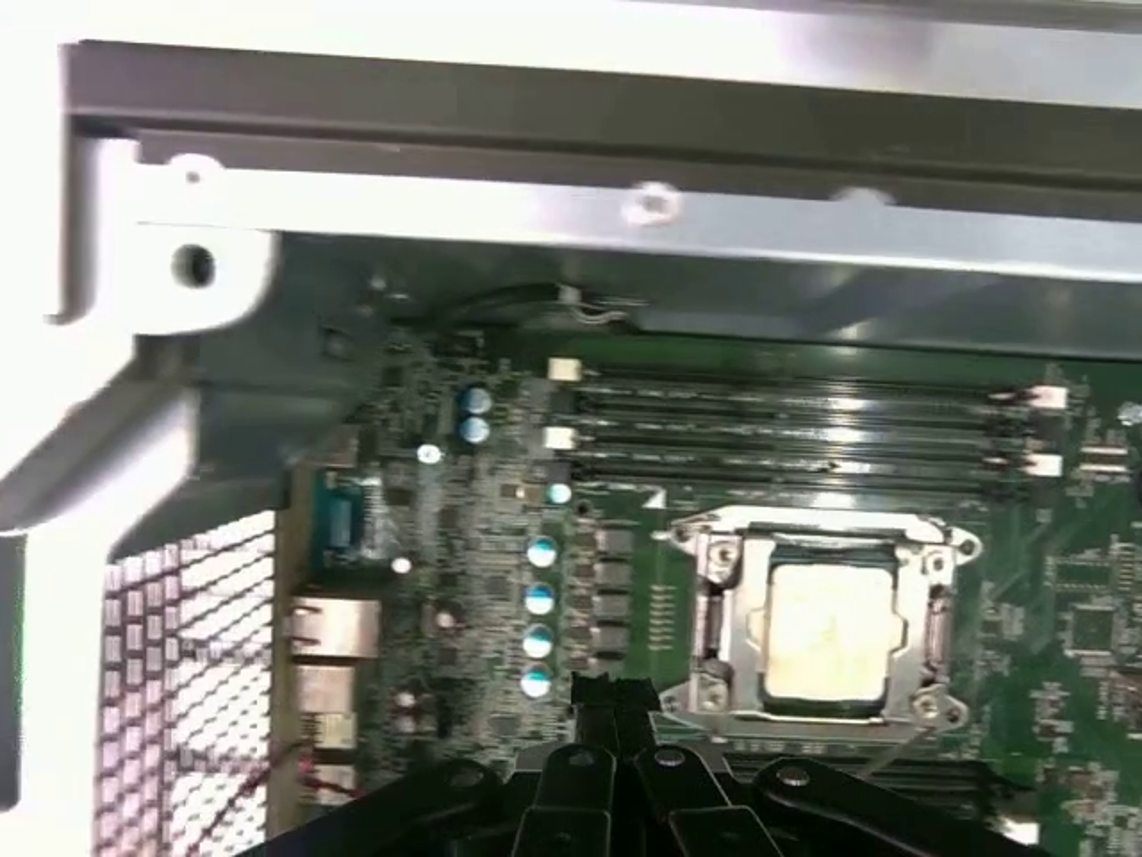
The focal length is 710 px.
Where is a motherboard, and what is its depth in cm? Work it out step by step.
Location: (862, 557)
Endpoints: (719, 742), (743, 341)
Apparent size = sqrt((743 - 719)^2 + (742 - 341)^2) = 402 px
True size ≈ 13.2 cm
Depth = focal length * true size / apparent size = 710 * 13.2 / 402 = 23.3 cm
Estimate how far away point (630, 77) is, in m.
0.076
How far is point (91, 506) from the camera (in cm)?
9.1
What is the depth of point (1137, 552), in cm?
23.4
